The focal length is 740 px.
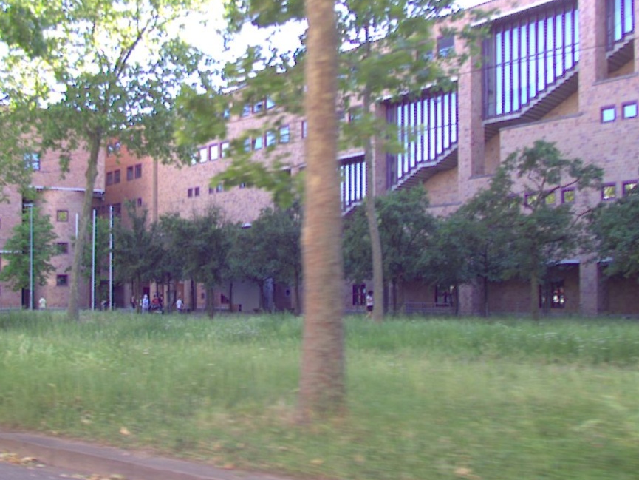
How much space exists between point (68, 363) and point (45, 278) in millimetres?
69571

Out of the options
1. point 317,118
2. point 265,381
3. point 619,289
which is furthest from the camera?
point 619,289

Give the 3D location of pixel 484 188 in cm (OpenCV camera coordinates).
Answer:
(627, -187, 2958)

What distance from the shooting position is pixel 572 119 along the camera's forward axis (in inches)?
1841

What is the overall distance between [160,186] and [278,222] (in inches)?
1849

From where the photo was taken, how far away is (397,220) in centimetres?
3092

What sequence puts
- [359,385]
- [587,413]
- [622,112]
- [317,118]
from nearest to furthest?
1. [359,385]
2. [587,413]
3. [317,118]
4. [622,112]

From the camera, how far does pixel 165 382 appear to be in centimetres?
808

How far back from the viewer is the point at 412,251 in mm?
35028

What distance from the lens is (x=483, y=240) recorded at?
2897 centimetres

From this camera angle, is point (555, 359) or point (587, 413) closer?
point (587, 413)

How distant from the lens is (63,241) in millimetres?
74797

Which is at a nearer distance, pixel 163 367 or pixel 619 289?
pixel 163 367

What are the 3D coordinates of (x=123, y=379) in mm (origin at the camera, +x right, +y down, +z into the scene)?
(-2247, 1543, 8180)

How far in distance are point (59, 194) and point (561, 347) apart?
68.1 m

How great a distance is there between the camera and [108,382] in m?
8.00

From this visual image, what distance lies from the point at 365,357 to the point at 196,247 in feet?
77.5

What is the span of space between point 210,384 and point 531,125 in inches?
1703

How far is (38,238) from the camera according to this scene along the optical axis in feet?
204

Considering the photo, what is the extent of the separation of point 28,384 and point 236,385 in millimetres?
2329

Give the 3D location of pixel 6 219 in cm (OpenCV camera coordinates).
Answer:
(-3191, -213, 7223)

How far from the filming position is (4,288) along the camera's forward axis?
205 ft

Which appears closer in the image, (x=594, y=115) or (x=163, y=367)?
(x=163, y=367)
